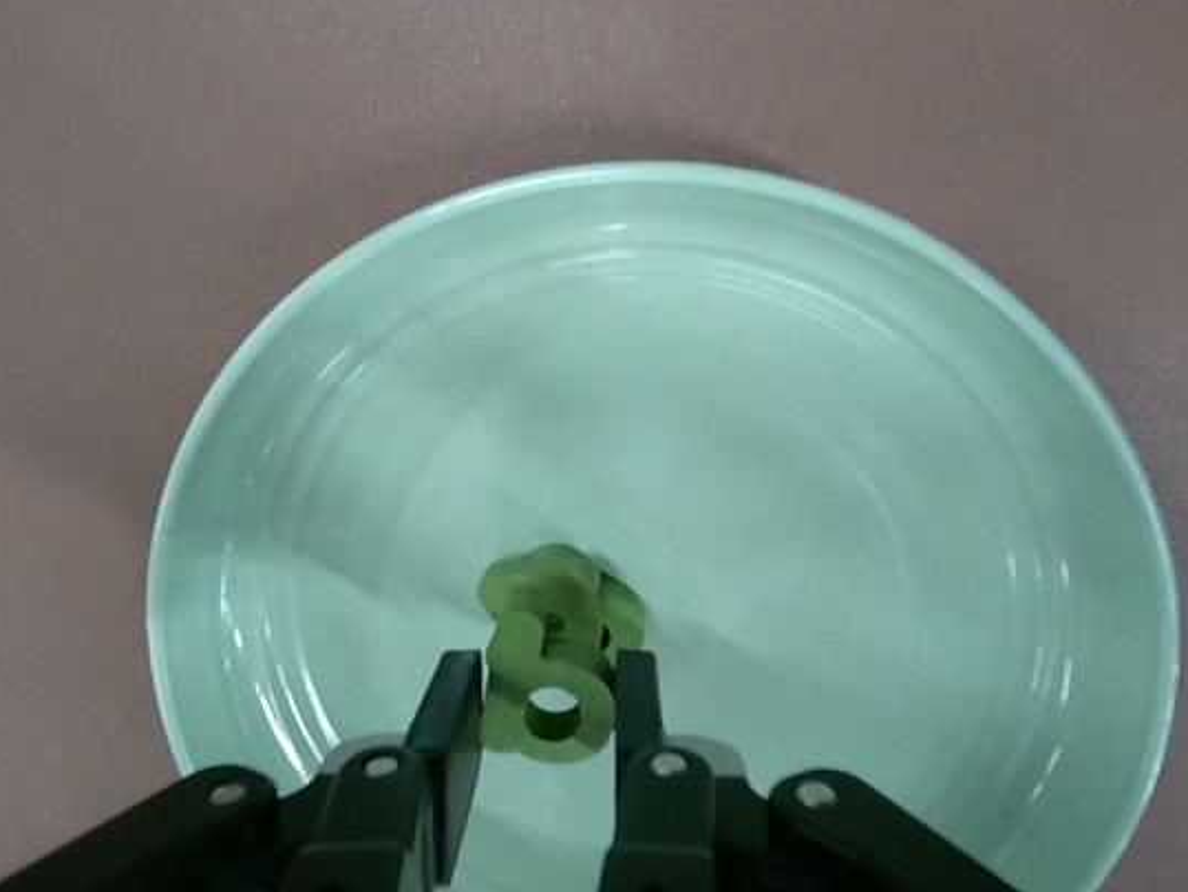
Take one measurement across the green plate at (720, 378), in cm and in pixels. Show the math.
Actual size ≈ 18.1 cm
Edges: (190, 426), (1173, 588)
Apparent size = sqrt((1173 - 190)^2 + (588 - 426)^2) = 996 px
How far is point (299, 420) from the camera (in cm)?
17.5
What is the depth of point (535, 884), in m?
0.206
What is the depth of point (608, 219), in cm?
15.7
